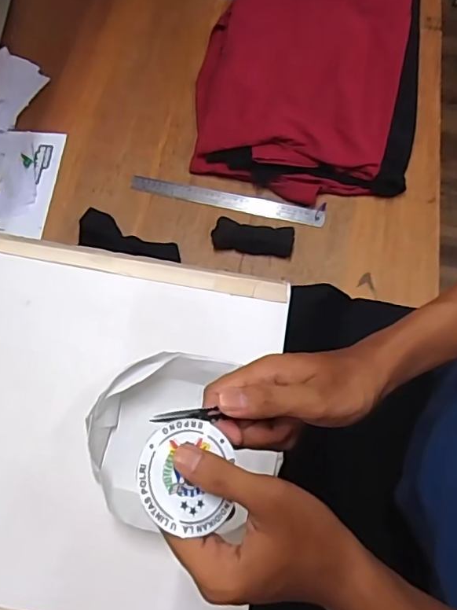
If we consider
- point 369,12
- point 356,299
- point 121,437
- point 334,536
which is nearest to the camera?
point 334,536

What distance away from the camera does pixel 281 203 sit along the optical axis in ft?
2.639

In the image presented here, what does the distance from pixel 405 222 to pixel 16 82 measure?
732 millimetres

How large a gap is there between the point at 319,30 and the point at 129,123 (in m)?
0.374

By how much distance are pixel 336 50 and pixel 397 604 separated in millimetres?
824

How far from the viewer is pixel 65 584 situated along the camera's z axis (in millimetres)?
515

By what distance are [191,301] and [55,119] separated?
0.509 metres

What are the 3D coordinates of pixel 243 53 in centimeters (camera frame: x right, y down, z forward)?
(2.7, -44.1, 83.2)

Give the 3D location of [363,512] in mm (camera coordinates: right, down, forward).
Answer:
(185, 282, 709)

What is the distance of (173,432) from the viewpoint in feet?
1.068

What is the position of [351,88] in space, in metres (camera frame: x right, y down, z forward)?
(0.214, -0.378, 0.834)

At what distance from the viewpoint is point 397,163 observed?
0.802 meters

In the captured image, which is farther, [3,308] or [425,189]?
[425,189]

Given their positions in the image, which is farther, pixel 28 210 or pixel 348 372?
pixel 28 210

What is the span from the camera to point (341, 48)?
839 millimetres

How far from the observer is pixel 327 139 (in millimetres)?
793

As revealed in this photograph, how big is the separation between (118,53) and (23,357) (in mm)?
643

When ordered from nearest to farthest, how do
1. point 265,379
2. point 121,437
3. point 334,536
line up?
point 334,536
point 265,379
point 121,437

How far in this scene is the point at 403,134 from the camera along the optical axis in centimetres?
82.9

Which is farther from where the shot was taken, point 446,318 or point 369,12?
point 369,12

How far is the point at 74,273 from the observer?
1.951 feet

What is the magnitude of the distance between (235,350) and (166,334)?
83 mm

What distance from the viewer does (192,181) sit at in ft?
2.693
